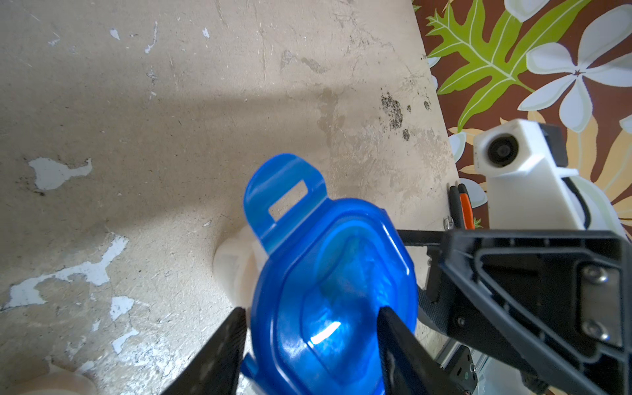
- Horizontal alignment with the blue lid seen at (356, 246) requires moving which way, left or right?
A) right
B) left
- A
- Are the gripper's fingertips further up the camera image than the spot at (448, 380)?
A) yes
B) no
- A
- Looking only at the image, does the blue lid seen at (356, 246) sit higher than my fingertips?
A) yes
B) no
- A
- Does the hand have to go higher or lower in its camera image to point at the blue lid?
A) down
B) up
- B
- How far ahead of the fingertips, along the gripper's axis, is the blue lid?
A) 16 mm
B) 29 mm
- A
